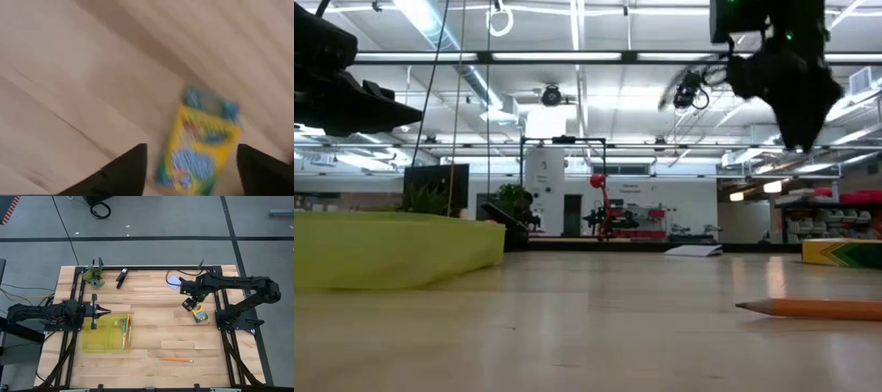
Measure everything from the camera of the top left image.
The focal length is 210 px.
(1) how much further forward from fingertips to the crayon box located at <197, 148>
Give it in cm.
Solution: I'd say 11.6 cm.
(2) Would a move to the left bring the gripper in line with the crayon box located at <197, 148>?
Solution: no
